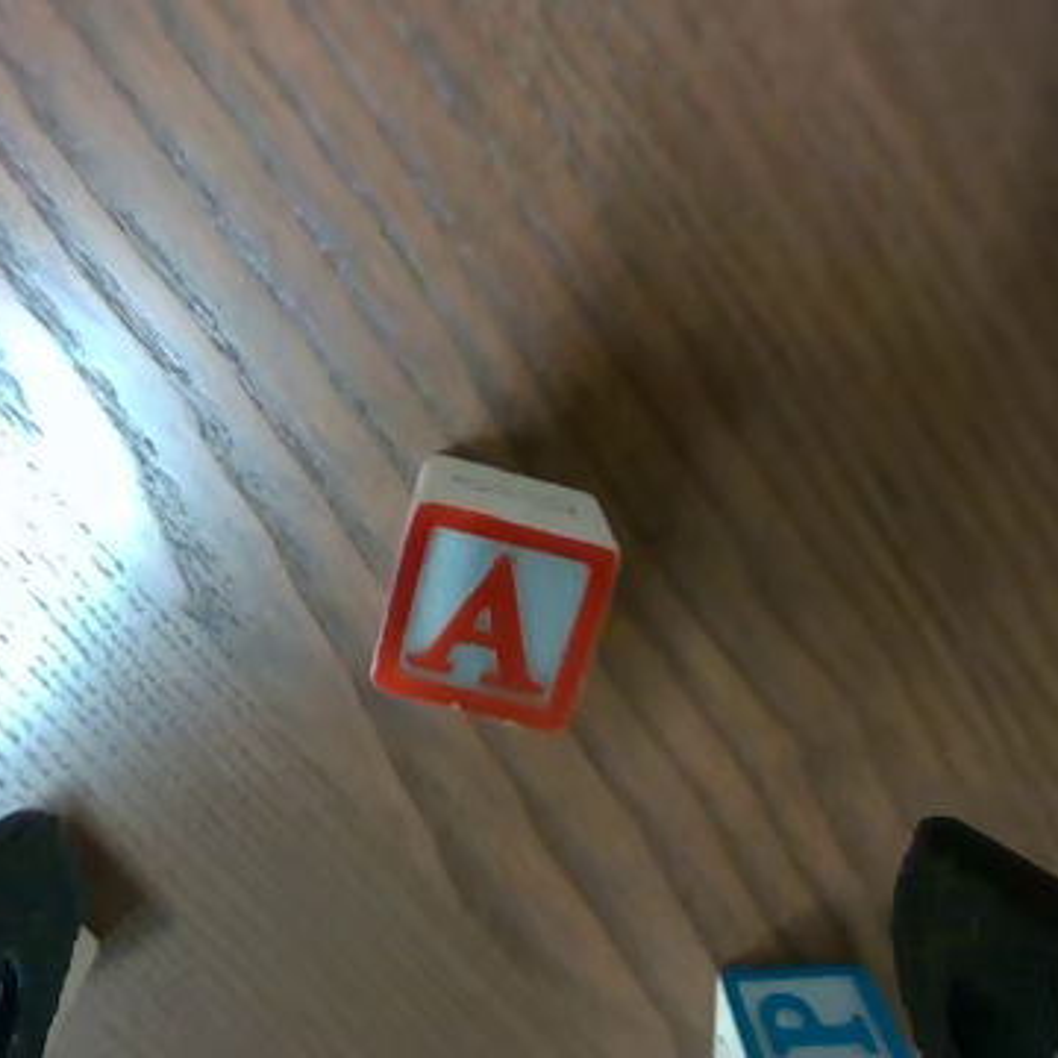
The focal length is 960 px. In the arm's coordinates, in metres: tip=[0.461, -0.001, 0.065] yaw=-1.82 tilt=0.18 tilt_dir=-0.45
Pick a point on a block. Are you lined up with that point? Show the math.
Block: pixel (506, 553)
Where the gripper would land: (458, 682)
Offset right in the picture ≈ 0.006 m
Offset up in the picture ≈ 0.019 m
Picture right, in the arm's axes = (cos(yaw), sin(yaw)) = (cos(-1.82), sin(-1.82)) = (-0.247, -0.969)
Picture up, in the arm's axes = (-sin(yaw), cos(yaw)) = (0.969, -0.247)
Move = offset right × picture right + offset up × picture up = 0.006 × (-0.247, -0.969) + 0.019 × (0.969, -0.247) = (0.017, -0.011) m
Goal = tip + move = (0.461, -0.001) + (0.017, -0.011) = (0.478, -0.012) m
Length of the move = √(0.017² + (-0.011)²) = 0.02025 m
Lined up (within 0.02 m)? 0.02025 ≥ 0.02, so no
